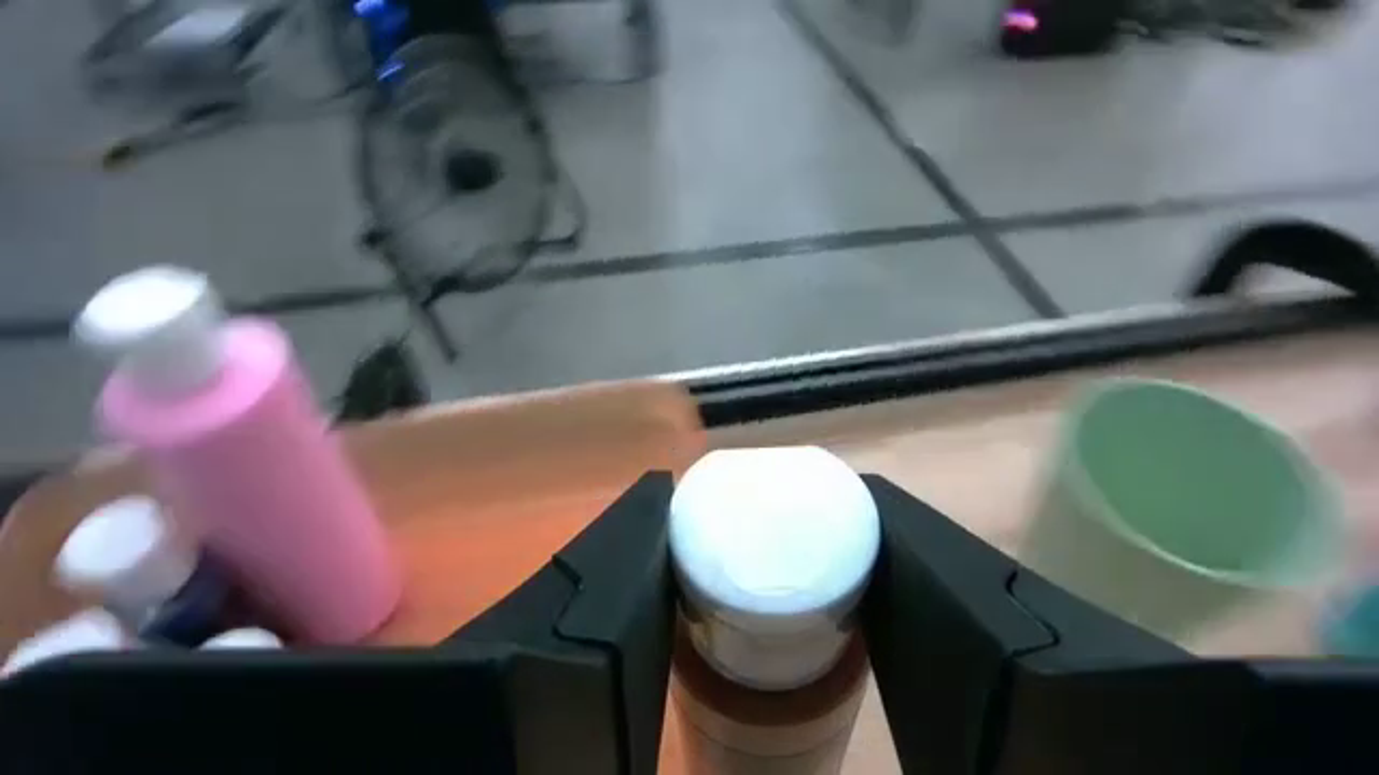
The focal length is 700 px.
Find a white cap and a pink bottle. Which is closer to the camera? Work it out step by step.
White cap: at (772, 537), depth ≈ 8.7 cm
Pink bottle: at (238, 451), depth ≈ 20.0 cm
Compare the depths: 8.7 < 20.0
Answer: white cap
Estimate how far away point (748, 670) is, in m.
0.091
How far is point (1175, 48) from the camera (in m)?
3.036
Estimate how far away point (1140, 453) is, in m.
0.261
